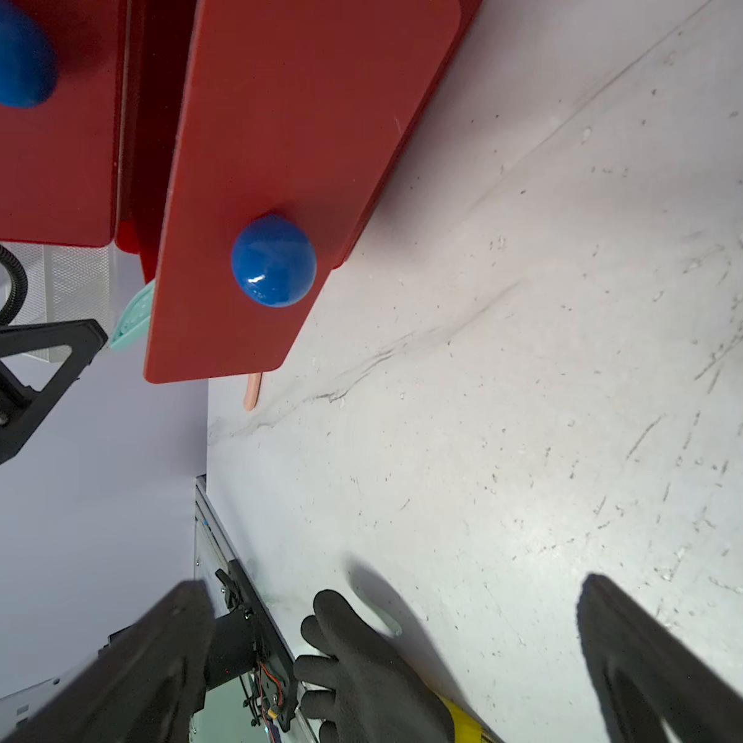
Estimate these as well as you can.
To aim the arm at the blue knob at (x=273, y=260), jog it 4.3cm to the left and 5.0cm up.
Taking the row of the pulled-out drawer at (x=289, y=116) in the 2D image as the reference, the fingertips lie below it.
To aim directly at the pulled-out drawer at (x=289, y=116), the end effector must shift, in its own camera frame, up.
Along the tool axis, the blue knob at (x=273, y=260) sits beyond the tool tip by 9.1cm.
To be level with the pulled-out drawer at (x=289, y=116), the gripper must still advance 9.0cm.
